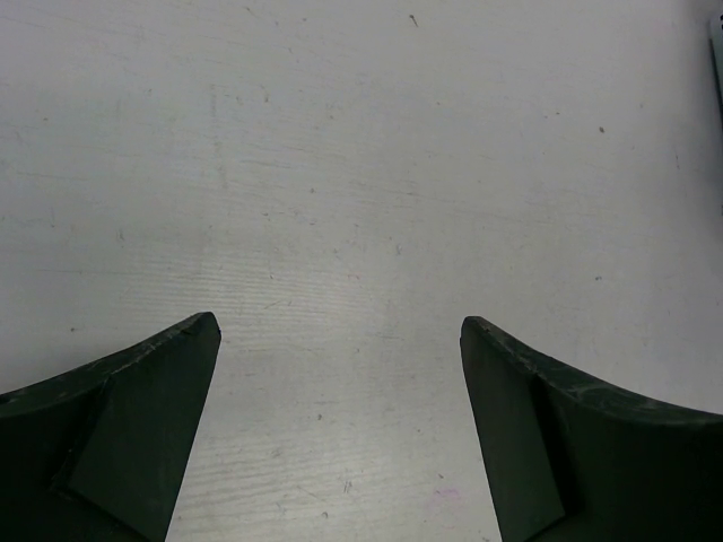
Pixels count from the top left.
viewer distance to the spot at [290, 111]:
28.0 cm.
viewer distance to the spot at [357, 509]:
26.2 cm.
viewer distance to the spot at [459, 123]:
33.5 cm.
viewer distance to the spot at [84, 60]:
23.5 cm.
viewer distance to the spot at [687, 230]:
43.6 cm.
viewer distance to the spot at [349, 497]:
26.1 cm.
